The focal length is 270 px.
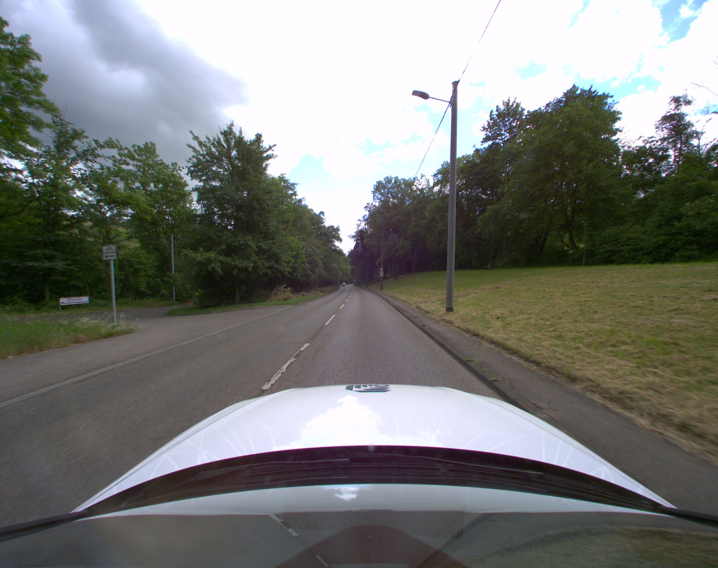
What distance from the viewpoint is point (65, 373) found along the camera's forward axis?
15.7ft

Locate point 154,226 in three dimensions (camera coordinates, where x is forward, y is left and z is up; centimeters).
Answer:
(3543, 2760, 730)

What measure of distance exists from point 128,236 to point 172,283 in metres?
7.54

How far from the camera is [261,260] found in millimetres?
18341

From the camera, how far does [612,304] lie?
24.2 feet

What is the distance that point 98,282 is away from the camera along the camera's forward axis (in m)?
27.9

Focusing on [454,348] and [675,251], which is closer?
[454,348]

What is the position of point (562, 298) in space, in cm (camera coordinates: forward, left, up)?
(945, -698, -57)

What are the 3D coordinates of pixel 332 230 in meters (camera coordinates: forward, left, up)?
(66.61, 7.89, 12.66)

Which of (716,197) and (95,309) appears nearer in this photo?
(716,197)

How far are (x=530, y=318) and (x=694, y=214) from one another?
54.1 feet

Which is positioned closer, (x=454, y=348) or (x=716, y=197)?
(x=454, y=348)

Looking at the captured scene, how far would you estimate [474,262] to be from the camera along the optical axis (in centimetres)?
5181

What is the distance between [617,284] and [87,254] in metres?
40.5

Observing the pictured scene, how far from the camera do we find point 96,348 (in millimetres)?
6721

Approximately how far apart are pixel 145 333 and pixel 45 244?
26.3 meters

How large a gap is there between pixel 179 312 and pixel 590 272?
2524 cm

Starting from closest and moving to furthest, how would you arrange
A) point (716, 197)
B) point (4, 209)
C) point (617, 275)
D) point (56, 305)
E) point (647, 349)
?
point (647, 349)
point (617, 275)
point (716, 197)
point (4, 209)
point (56, 305)

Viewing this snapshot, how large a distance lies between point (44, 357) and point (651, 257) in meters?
27.1

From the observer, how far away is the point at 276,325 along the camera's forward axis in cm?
1005

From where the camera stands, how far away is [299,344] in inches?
271

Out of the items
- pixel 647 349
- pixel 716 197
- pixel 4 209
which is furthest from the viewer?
pixel 4 209

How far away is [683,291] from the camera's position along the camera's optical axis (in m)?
7.54
